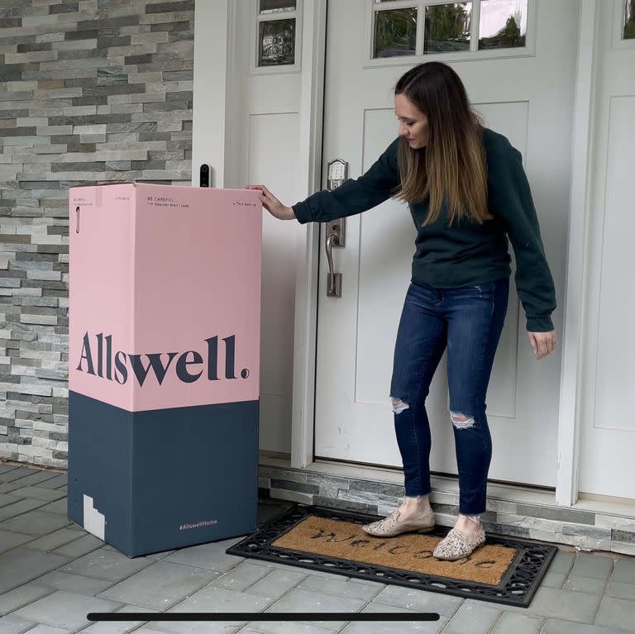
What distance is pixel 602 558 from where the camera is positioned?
245 cm

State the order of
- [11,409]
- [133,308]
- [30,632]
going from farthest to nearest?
1. [11,409]
2. [133,308]
3. [30,632]

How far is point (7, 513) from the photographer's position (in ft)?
9.05

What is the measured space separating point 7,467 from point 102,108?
4.93ft

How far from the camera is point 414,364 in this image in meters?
2.52

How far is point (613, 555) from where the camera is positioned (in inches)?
97.2

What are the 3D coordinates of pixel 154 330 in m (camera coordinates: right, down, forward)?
(-0.47, 0.04, 2.35)

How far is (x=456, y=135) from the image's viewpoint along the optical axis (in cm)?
229

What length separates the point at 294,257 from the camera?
2988 mm

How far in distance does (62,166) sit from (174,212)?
1088mm

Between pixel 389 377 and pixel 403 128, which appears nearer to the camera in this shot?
pixel 403 128

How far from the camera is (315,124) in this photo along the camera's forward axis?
2.85 metres

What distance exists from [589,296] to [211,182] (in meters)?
1.37

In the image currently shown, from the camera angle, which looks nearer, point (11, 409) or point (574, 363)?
point (574, 363)

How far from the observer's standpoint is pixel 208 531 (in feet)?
8.26

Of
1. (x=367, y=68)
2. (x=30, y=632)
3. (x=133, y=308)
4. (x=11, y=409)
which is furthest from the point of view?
(x=11, y=409)

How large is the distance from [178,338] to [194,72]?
43.2 inches

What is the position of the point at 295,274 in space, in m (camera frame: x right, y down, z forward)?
(-0.08, -0.16, 2.99)

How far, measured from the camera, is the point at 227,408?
251cm

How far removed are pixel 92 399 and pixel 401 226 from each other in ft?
3.89

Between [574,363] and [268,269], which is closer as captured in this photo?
[574,363]

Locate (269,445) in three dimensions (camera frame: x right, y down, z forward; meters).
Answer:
(-0.18, 0.49, 3.10)

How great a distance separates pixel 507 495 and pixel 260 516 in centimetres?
83
